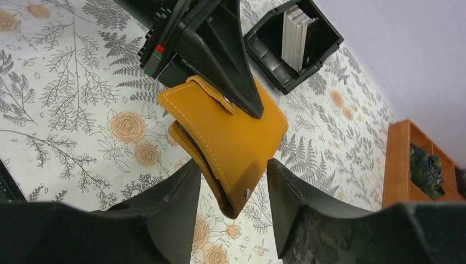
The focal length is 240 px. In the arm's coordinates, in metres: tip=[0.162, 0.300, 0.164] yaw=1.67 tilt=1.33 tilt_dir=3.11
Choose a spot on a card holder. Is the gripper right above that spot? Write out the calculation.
Card holder: at (230, 141)
Where the gripper would land: (234, 163)
Error right in the image: about -0.003 m
Error up in the image: about 0.014 m
Image right, in the arm's axes = (cos(yaw), sin(yaw)) = (cos(1.67), sin(1.67)) = (-0.099, 0.995)
Image up, in the arm's axes = (-sin(yaw), cos(yaw)) = (-0.995, -0.099)
Move = error right * image right + error up * image up = -0.003 * (-0.099, 0.995) + 0.014 * (-0.995, -0.099) = (-0.014, -0.004) m
New position = tip + move = (0.162, 0.300) + (-0.014, -0.004) = (0.148, 0.296) m
Distance to move = sqrt((-0.014)^2 + (-0.004)^2) = 0.015 m
Lined up (within 0.02 m)? 0.015 < 0.02, so yes
